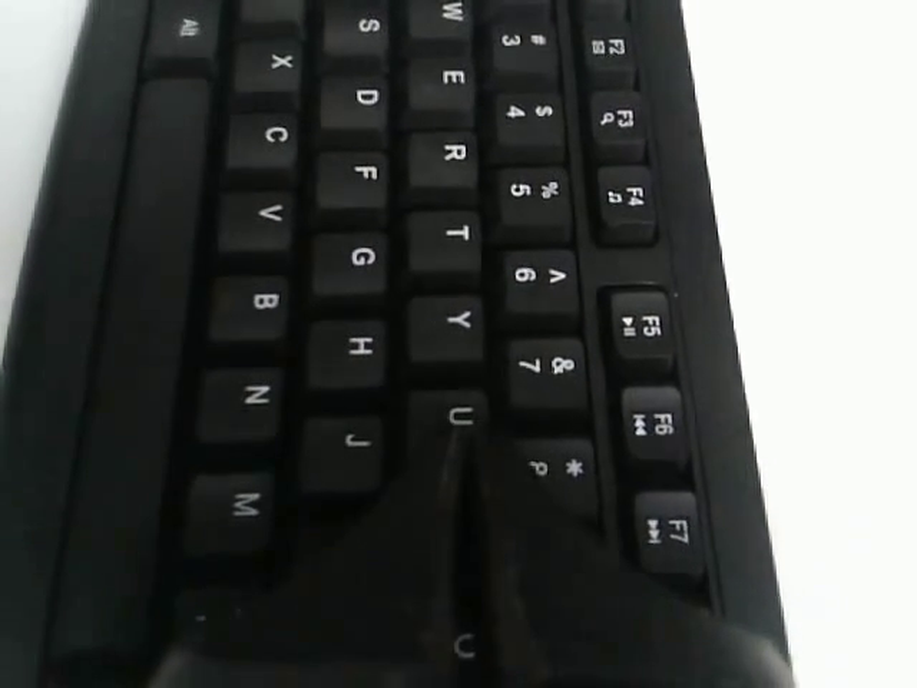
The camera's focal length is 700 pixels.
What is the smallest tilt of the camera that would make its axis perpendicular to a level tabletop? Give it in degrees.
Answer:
17°.
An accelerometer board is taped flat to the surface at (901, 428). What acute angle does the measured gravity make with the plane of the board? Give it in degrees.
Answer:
90°.
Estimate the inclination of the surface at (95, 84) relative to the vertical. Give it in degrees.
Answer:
77°.
